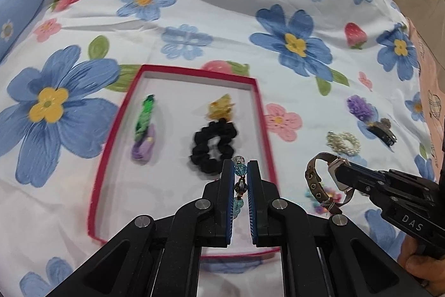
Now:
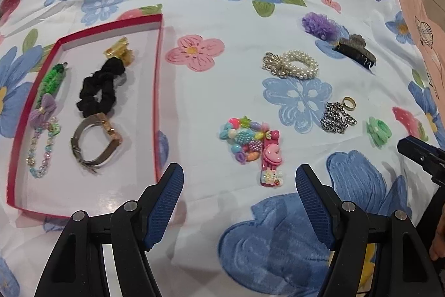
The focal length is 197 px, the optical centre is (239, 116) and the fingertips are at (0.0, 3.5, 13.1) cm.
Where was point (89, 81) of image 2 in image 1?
[202, 137]
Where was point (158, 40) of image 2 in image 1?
[260, 108]
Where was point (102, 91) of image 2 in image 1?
[219, 152]
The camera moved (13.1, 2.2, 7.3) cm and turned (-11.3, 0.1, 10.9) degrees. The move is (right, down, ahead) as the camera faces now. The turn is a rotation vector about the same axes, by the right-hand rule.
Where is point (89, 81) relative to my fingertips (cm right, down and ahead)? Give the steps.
Match in image 1: (202, 137)
Lens distortion: too large to triangulate
Depth ≈ 18.8 cm
Right of the camera ≈ -18.4 cm
Down from the camera ≈ -4.3 cm
From the fingertips = (right, down, depth) - fingertips = (-18.4, -4.3, 18.8) - (0.0, 3.5, 13.1) = (-18.4, -7.8, 5.7) cm
Is that point where the fingertips would close? no
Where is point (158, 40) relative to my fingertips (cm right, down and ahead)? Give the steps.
Match in image 1: (260, 108)
Lens distortion: too large to triangulate
Depth ≈ 23.4 cm
Right of the camera ≈ -10.8 cm
Down from the camera ≈ -10.2 cm
From the fingertips = (right, down, depth) - fingertips = (-10.8, -10.2, 23.4) - (0.0, 3.5, 13.1) = (-10.8, -13.7, 10.3) cm
Is that point where the fingertips would close? no
